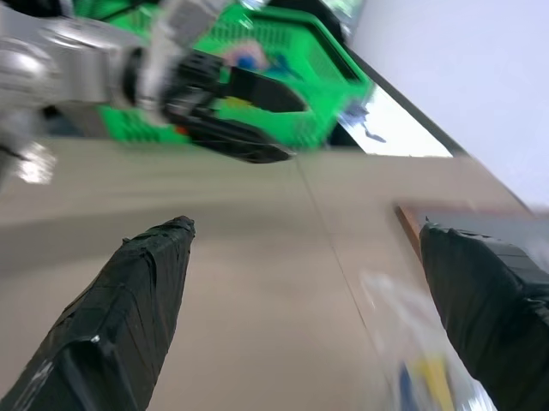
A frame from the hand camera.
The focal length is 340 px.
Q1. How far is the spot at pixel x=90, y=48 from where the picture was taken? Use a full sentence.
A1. The z-distance from the camera to the spot at pixel x=90, y=48 is 230 mm.

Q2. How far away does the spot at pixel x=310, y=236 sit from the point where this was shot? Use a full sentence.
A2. The estimated depth of the spot at pixel x=310, y=236 from the camera is 396 mm.

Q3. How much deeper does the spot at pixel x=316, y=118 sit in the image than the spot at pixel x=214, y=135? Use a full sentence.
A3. The extra depth of the spot at pixel x=316, y=118 over the spot at pixel x=214, y=135 is 236 mm.

